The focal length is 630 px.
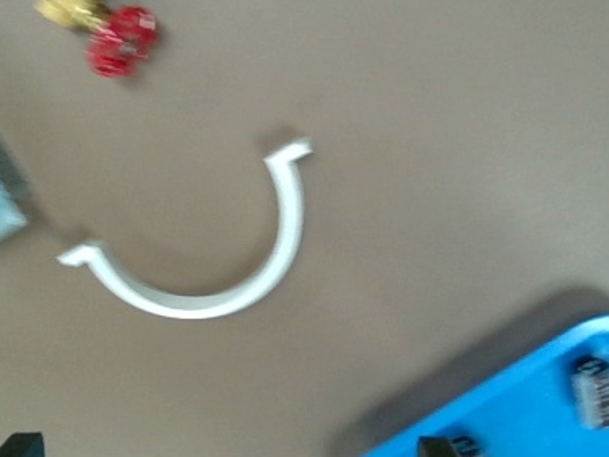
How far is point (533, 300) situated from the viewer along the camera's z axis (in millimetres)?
479

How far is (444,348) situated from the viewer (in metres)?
0.494

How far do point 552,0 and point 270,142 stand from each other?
0.678 ft

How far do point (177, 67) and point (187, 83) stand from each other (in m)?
0.013

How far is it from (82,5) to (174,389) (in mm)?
302

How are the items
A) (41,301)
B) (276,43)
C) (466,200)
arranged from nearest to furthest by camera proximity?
(276,43)
(466,200)
(41,301)

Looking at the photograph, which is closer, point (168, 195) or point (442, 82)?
point (442, 82)

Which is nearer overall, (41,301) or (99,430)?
(41,301)

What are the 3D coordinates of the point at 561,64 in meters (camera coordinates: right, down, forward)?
(0.170, -0.109, 0.426)

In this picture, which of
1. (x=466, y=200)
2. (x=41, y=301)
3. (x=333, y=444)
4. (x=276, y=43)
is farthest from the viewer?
(x=333, y=444)

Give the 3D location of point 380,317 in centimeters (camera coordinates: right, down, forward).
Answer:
(5.8, 6.9, 48.8)

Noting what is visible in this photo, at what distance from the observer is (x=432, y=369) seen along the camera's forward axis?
50.0 centimetres

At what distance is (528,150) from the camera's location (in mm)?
445

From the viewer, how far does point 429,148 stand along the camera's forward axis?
0.446 meters

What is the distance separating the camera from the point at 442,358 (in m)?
0.497

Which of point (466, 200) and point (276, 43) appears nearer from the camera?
point (276, 43)

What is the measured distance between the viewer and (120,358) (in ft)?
1.665

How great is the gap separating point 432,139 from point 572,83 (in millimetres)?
97

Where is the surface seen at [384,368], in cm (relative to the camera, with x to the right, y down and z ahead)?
(6.2, 11.0, 50.1)

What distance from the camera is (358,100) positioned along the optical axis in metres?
0.437

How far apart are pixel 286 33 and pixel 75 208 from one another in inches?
8.04

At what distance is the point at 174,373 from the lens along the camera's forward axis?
51.0cm

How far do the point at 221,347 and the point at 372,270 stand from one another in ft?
0.444
